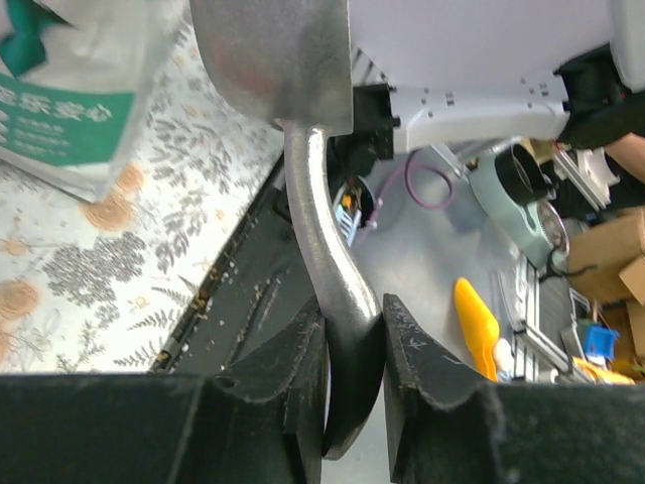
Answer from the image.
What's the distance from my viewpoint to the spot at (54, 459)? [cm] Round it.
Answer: Approx. 3cm.
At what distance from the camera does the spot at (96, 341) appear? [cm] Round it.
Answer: Approx. 38cm.
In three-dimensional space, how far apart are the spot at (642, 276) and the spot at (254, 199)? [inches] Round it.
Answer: Approx. 116in.
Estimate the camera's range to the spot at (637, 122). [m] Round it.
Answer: Approx. 0.43m.
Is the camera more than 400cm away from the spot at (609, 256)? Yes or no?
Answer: No.
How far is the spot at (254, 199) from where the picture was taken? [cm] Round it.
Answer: Approx. 53cm.
